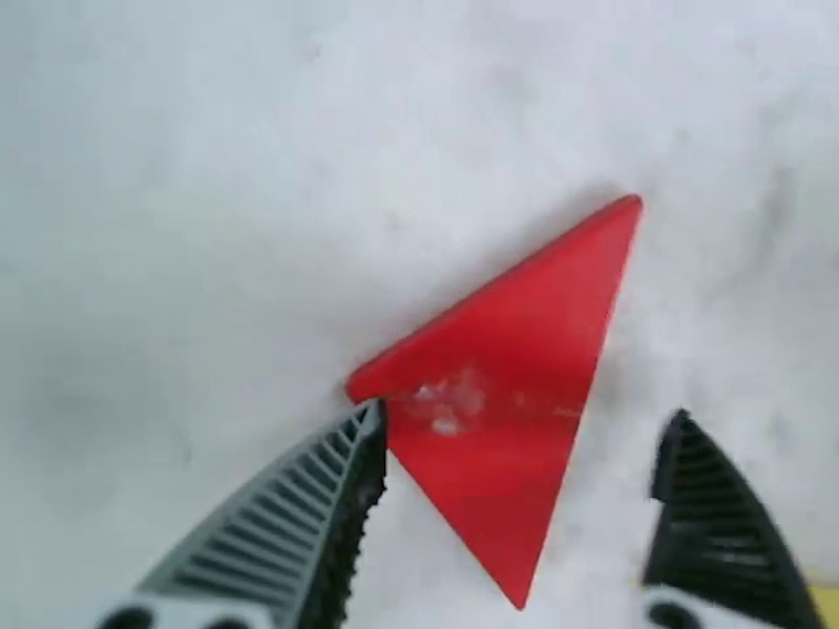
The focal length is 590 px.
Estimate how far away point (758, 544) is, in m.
0.084
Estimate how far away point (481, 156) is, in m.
0.114
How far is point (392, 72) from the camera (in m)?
0.110
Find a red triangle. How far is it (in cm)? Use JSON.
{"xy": [485, 387], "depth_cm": 12.0}
